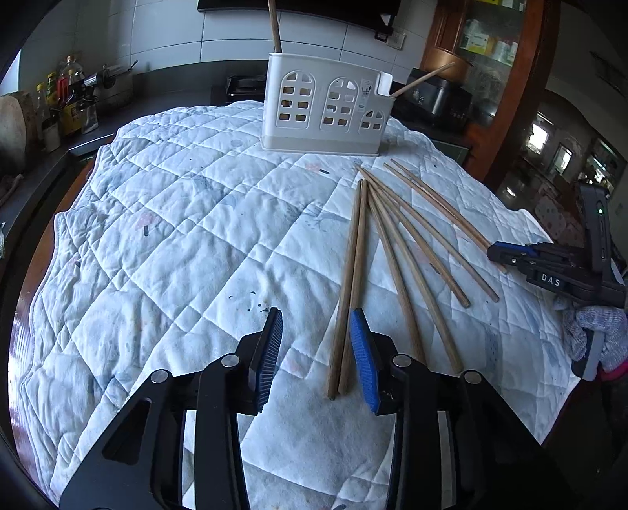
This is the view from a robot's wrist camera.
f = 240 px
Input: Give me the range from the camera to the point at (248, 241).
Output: 7.7 in
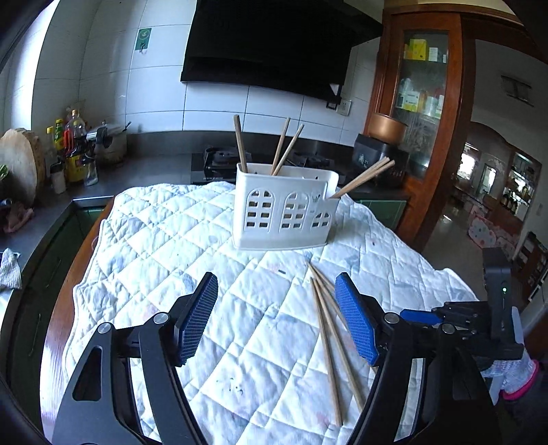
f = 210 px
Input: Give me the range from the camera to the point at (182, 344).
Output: 2.6 in
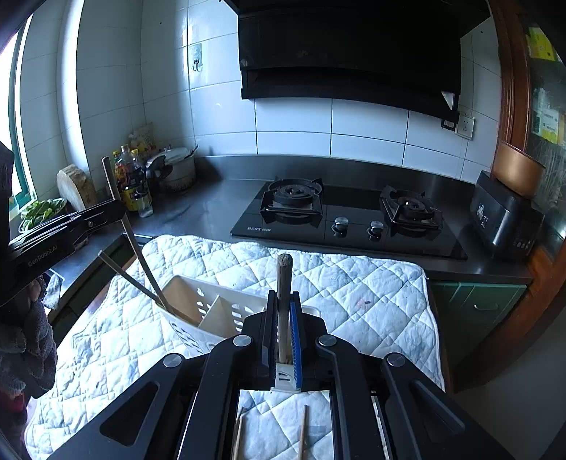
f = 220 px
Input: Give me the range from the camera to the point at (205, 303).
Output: 11.4 in
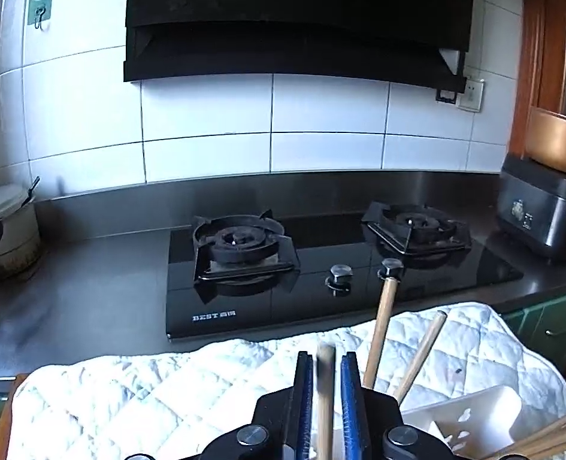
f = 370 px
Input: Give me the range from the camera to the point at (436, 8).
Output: 31.5 in
